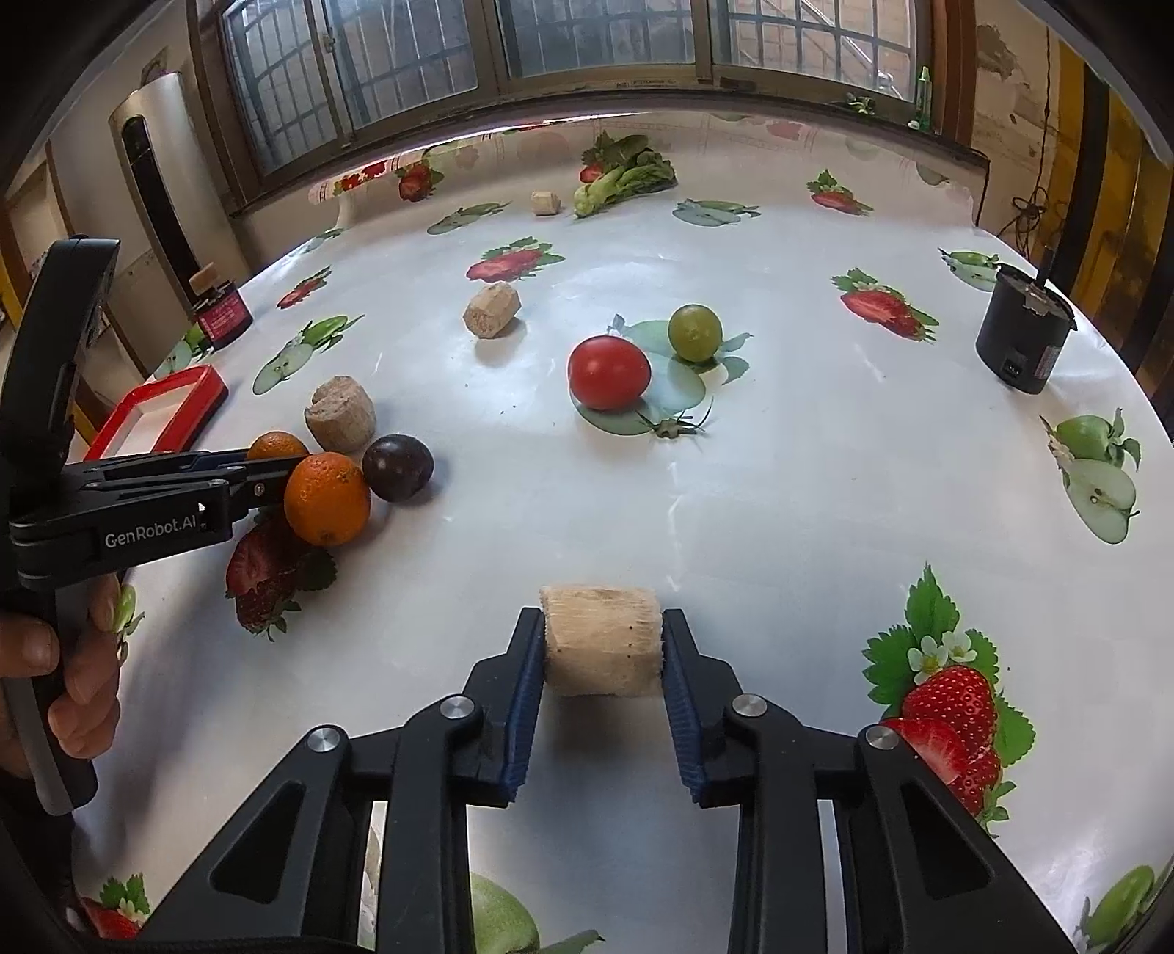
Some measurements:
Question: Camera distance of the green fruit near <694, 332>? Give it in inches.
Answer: About 7.4 inches from the camera.

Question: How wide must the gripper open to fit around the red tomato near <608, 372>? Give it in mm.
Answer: I'd put it at 34 millimetres.

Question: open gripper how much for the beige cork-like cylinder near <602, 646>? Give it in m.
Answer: I'd estimate 0.028 metres.

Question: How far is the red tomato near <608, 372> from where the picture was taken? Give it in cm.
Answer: Roughly 17.1 centimetres from the viewpoint.

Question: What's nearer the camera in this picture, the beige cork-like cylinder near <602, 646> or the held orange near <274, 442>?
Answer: Going with the beige cork-like cylinder.

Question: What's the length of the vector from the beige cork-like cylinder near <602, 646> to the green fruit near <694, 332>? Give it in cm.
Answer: The distance is about 14.6 centimetres.

